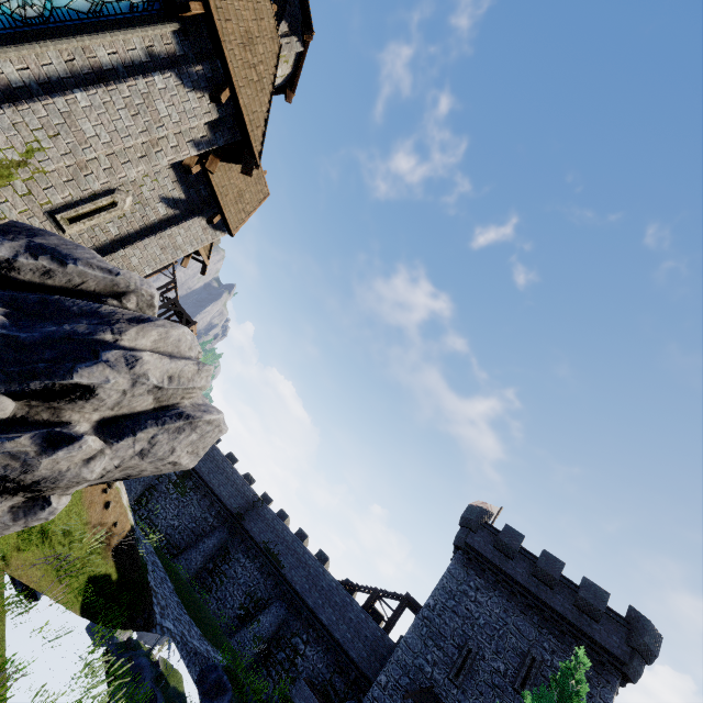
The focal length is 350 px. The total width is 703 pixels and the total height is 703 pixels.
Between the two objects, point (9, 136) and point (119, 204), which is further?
point (119, 204)

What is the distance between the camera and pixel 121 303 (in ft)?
24.7

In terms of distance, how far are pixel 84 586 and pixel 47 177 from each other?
1083 cm

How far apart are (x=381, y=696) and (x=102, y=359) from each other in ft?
81.1

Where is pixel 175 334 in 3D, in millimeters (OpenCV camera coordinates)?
(-3962, -383, 7898)

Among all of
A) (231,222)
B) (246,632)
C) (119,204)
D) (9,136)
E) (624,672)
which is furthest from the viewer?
(246,632)

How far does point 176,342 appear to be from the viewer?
311 inches

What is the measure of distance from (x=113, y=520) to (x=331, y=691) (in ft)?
69.8

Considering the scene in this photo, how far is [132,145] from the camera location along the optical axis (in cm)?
729

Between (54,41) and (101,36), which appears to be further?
(101,36)

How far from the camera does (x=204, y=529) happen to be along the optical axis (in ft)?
102

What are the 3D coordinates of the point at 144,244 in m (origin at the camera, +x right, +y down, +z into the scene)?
(-6.28, -3.25, 10.66)

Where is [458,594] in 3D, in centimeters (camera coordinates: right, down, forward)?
(699, 1588, 2294)

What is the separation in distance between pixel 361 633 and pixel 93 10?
32234mm

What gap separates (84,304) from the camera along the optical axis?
6.80 meters

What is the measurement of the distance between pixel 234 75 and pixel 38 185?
4617mm

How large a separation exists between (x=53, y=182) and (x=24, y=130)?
88 centimetres

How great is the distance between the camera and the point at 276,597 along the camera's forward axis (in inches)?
1085

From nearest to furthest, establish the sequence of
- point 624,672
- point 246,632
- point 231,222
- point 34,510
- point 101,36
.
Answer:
point 101,36 → point 34,510 → point 231,222 → point 624,672 → point 246,632

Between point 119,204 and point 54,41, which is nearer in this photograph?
point 54,41

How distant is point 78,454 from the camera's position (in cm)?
627

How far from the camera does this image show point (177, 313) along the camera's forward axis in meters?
35.9

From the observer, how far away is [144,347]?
7.26m
